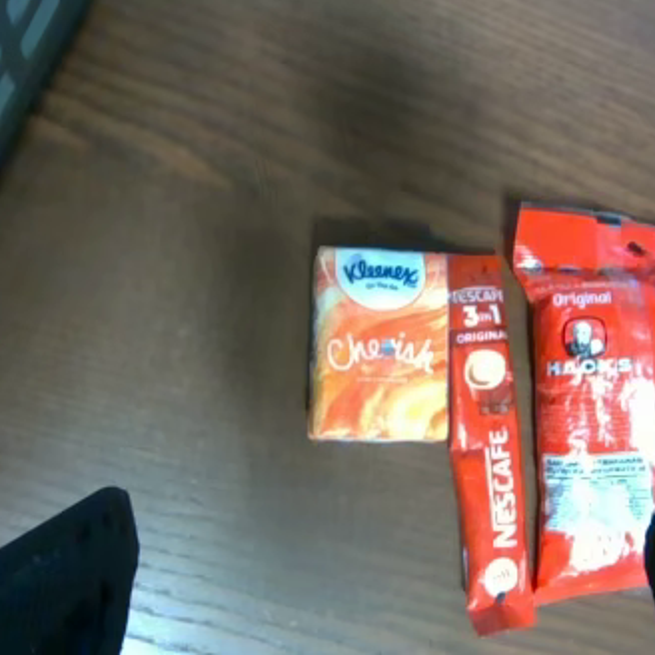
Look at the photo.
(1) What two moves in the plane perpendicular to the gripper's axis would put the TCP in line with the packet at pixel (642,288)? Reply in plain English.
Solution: To line the gripper up with the packet at pixel (642,288) in its own frame, it should move 10.7 cm to the right and 4.4 cm down.
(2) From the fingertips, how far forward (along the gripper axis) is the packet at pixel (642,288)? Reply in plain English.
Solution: Projected onto the approach axis, the distance from the fingertips to the packet at pixel (642,288) comes to 17.5 cm.
